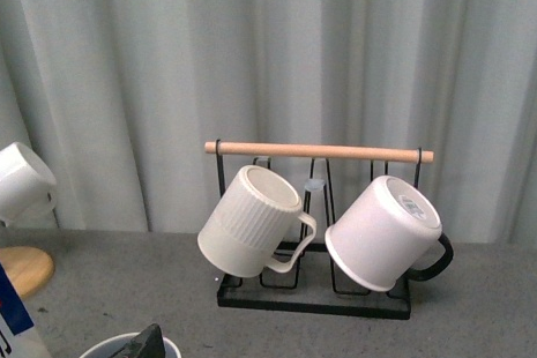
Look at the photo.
tool tip to the smooth white mug located at column 248, row 224 ... 37 centimeters
the wooden bar located at column 228, row 147 left-right relation to gripper ... left
fingertip plane to the wooden bar located at column 228, row 147 ... 42 centimeters
